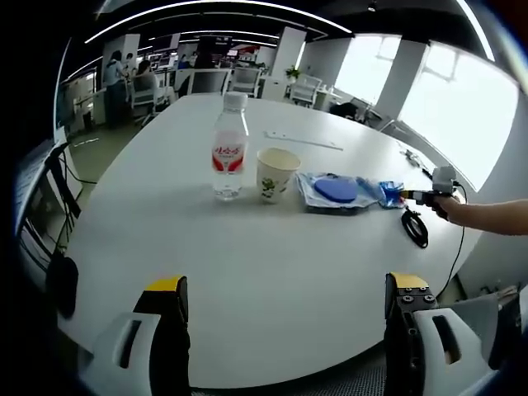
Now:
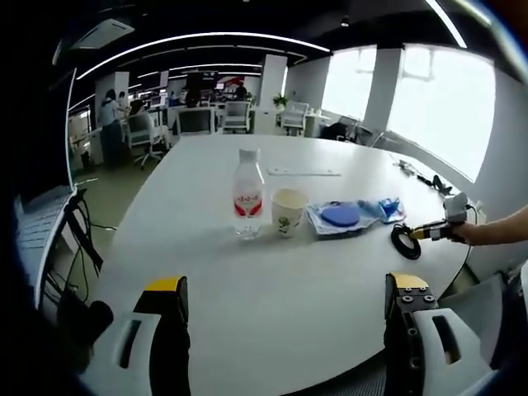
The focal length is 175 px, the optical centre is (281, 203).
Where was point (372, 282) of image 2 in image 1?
[360, 270]
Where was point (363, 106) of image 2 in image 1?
[377, 92]
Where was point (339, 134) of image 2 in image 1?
[348, 114]
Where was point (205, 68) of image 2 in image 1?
[220, 33]
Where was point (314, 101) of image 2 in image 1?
[328, 79]
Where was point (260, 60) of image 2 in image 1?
[278, 32]
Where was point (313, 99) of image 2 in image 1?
[327, 76]
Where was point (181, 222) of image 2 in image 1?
[160, 176]
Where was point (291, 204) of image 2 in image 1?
[278, 164]
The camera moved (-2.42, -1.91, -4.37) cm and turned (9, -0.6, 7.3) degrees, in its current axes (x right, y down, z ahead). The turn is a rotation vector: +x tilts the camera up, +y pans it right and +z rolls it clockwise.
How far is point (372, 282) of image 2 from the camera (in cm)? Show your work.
In image 1: (360, 270)
Lens distortion: too large to triangulate
Depth by eye ~ 27.6 cm
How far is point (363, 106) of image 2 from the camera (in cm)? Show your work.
In image 1: (377, 92)
Lens distortion: too large to triangulate
Depth by eye ~ 286.7 cm
